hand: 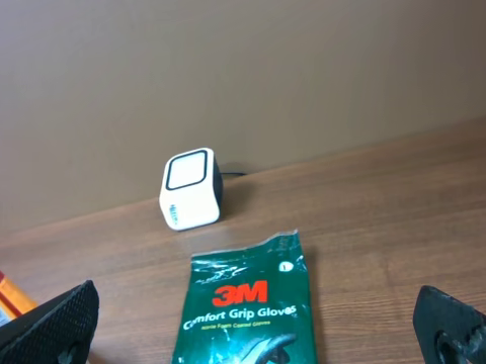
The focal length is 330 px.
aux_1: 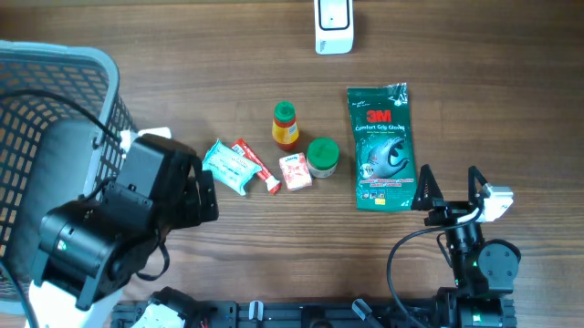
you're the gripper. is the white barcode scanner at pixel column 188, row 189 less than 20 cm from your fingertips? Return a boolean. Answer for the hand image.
false
